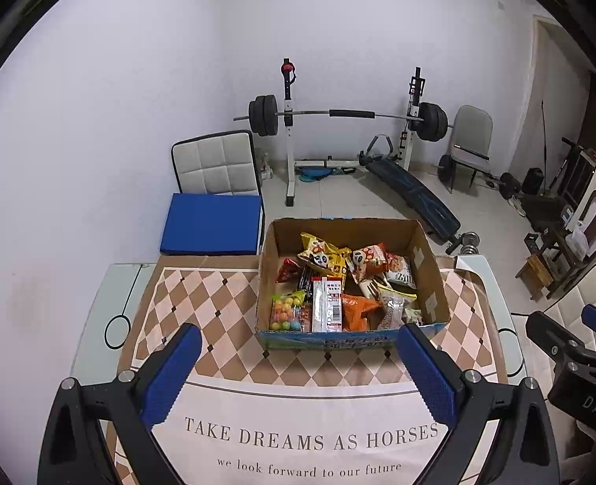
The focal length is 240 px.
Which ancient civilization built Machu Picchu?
The Inca civilization built Machu Picchu in the 15th century.
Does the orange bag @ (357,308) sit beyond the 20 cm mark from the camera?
yes
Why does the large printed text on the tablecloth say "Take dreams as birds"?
It says "Take dreams as horses".
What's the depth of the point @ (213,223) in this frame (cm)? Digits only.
99
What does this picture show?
Robot gripper arms reach over a table holding an open box of packaged snacks, with a barbell rack and chairs in the room behind.
